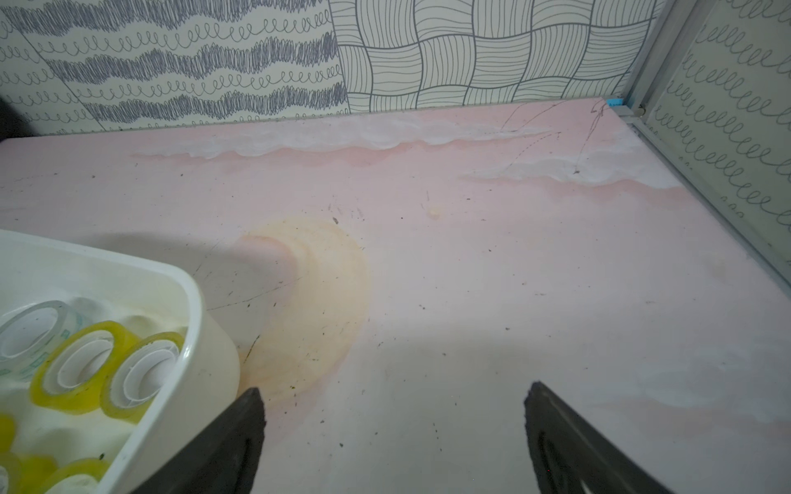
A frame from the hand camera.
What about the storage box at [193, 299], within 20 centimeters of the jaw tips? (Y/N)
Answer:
Y
